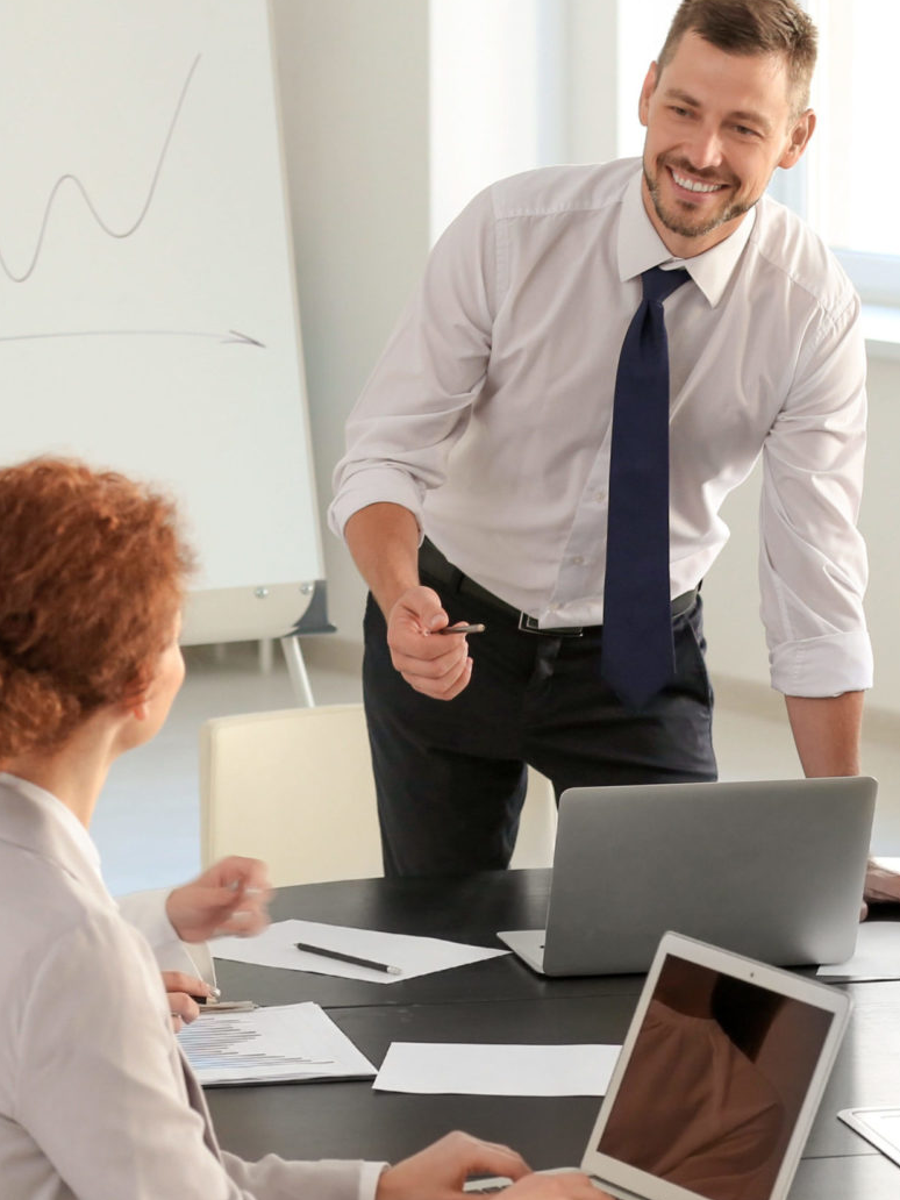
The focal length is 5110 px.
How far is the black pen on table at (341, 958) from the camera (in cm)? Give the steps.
Endpoints: (294, 944), (400, 972)
Real size ≈ 9.9 cm
Apparent size = √((400 − 294)² + (972 − 944)²) = 110 px
Distance = focal length × real size ÷ apparent size = 5110 × 9.9 ÷ 110 = 459.9 cm
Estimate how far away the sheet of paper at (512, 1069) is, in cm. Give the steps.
Endpoints: (378, 1069), (613, 1071)
Real size ≈ 19.9 cm
Apparent size = √((613 − 378)² + (1071 − 1069)²) = 235 px
Distance = focal length × real size ÷ apparent size = 5110 × 19.9 ÷ 235 = 432.7 cm
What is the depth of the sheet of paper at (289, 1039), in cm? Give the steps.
Endpoints: (182, 1047), (349, 1040)
Real size ≈ 14.4 cm
Apparent size = √((349 − 182)² + (1047 − 1040)²) = 167 px
Distance = focal length × real size ÷ apparent size = 5110 × 14.4 ÷ 167 = 440.6 cm
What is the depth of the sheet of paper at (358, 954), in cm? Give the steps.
Endpoints: (211, 943), (504, 951)
Real size ≈ 27.0 cm
Apparent size = √((504 − 211)² + (951 − 943)²) = 293 px
Distance = focal length × real size ÷ apparent size = 5110 × 27.0 ÷ 293 = 470.9 cm
